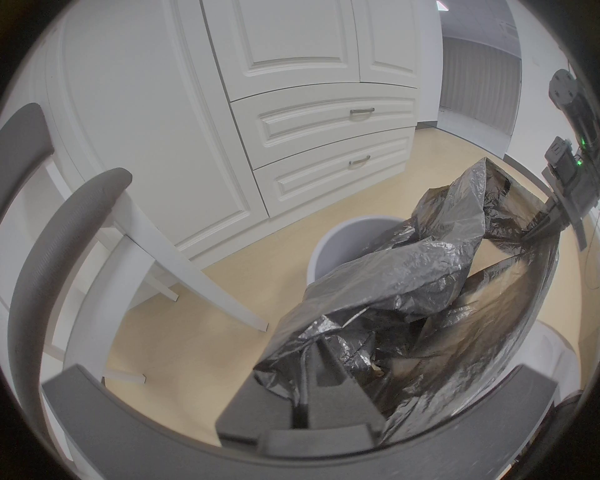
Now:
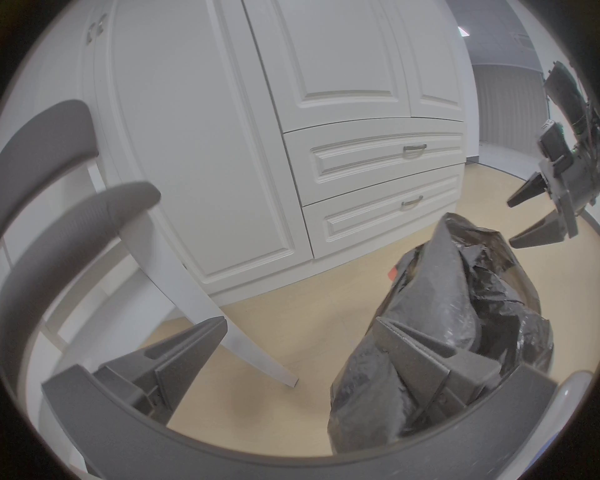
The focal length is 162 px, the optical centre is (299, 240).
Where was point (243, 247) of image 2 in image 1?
[202, 214]
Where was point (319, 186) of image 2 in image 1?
[268, 149]
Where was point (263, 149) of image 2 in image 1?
[211, 119]
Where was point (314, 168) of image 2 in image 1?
[261, 133]
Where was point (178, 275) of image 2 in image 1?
[154, 235]
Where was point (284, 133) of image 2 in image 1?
[231, 102]
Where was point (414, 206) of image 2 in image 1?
[362, 165]
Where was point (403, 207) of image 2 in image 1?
[351, 165]
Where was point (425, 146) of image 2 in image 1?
[372, 110]
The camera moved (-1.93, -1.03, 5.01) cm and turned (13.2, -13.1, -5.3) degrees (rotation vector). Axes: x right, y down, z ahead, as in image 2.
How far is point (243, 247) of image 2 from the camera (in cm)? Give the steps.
In image 1: (202, 214)
Lens distortion: too large to triangulate
Depth by eye: about 42.6 cm
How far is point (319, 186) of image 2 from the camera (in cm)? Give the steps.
In image 1: (268, 149)
Lens distortion: too large to triangulate
Depth by eye: about 39.3 cm
